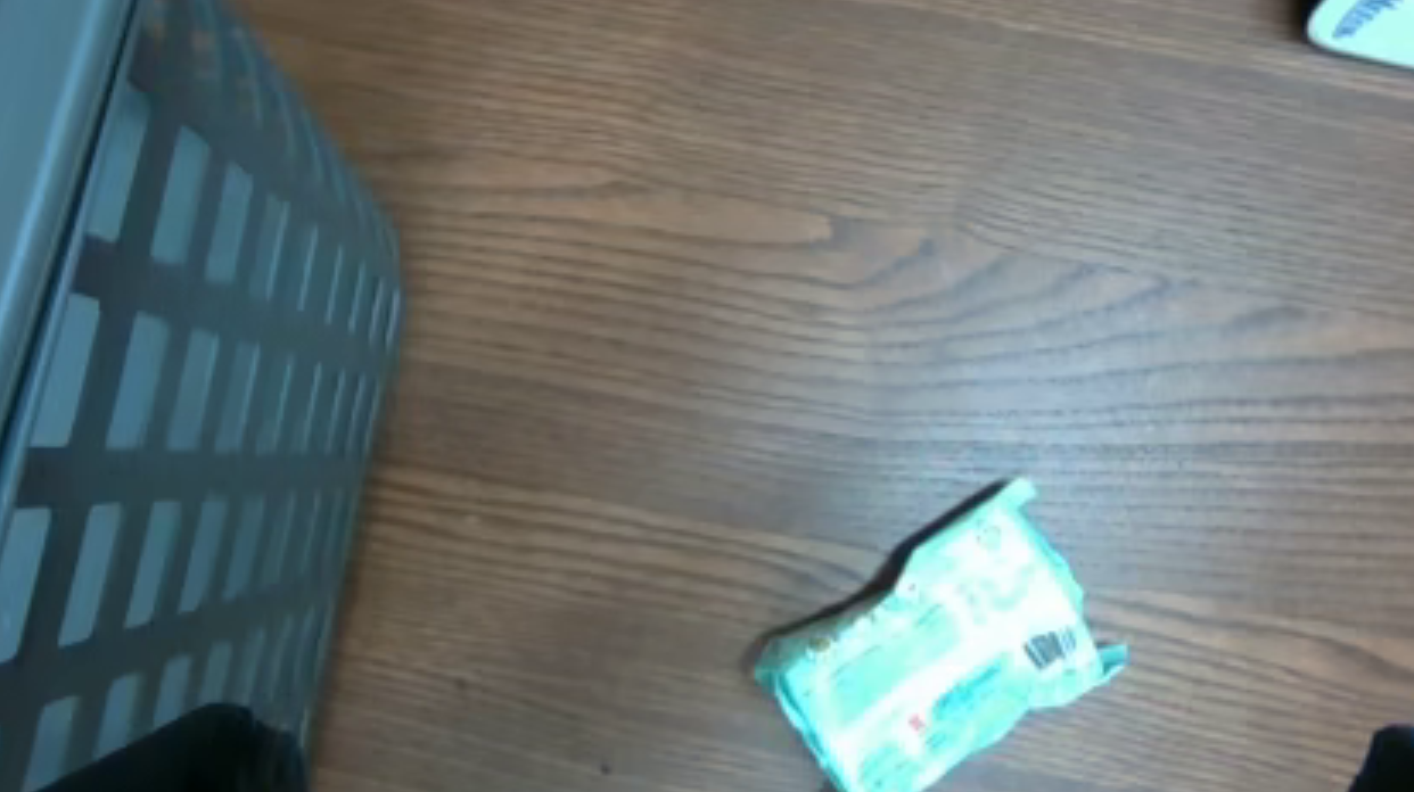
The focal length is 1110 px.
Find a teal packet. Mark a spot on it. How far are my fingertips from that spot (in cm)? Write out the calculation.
Where the fingertips would meet: at (806, 775), depth ≈ 9.5 cm
Teal packet: at (913, 674), depth ≈ 38.5 cm
Forward = object depth - fingertip depth = 38.5 - 9.5 = 29.0 cm
Right of the fingertips ≈ 3.4 cm
Down from the fingertips ≈ 6.7 cm
Straight-line distance = √(forward² + right² + down²) = √(29.0² + 3.4² + 6.7²) = 30.0 cm
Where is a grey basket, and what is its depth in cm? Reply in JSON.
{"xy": [63, 254], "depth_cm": 15.2}
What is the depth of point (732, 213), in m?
0.427
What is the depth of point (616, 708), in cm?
40.7
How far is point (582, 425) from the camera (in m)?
0.416
